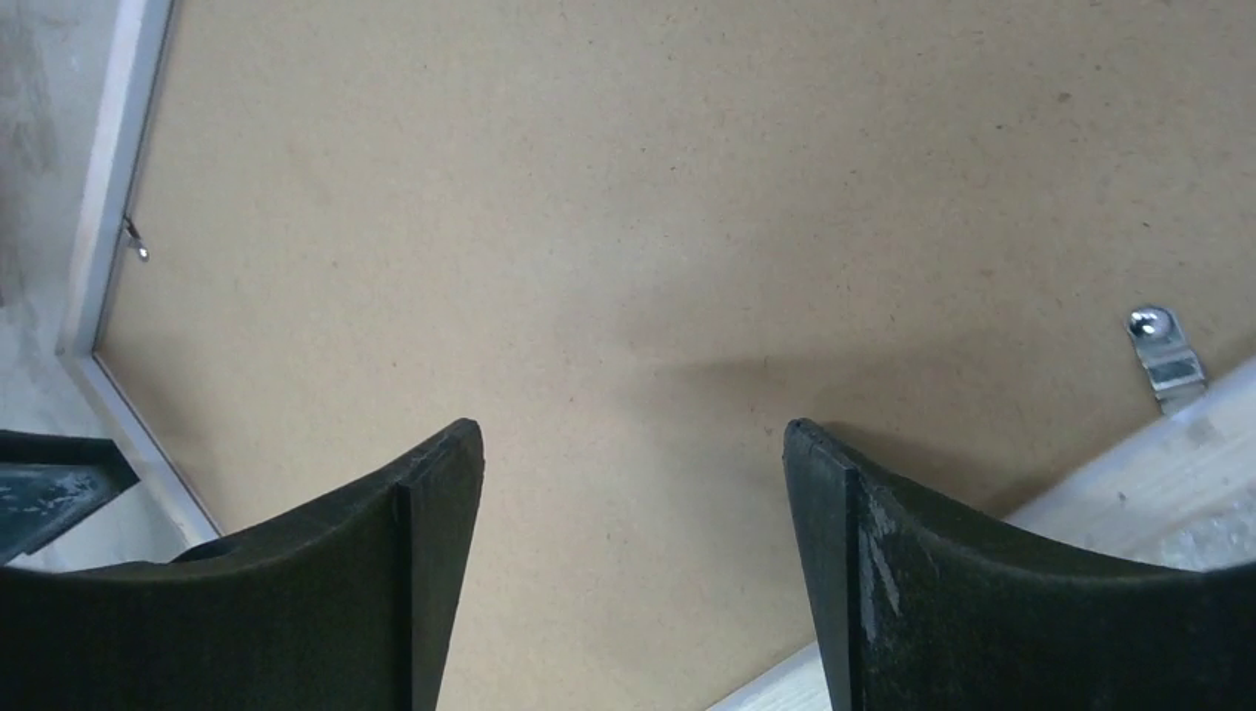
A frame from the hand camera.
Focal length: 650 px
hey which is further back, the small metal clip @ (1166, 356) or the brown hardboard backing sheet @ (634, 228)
the brown hardboard backing sheet

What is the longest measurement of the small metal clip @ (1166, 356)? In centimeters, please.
Estimated 2.0 centimeters.

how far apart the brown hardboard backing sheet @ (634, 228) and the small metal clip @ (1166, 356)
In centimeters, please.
About 11.9 centimeters apart.

